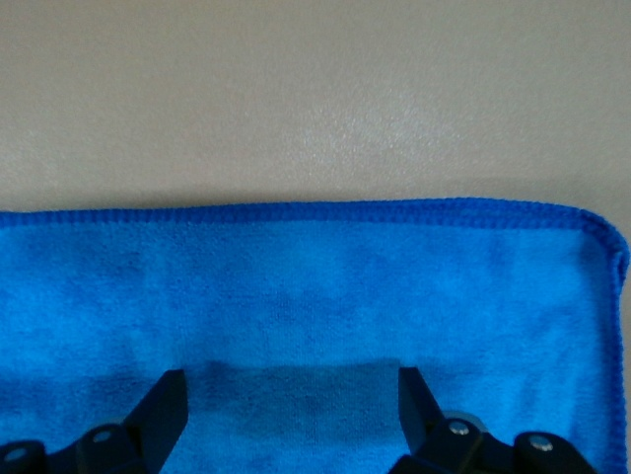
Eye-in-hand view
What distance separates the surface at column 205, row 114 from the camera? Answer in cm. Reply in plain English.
About 14.2 cm.

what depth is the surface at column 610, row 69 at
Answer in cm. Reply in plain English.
Around 14.2 cm.

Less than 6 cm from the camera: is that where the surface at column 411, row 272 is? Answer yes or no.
no

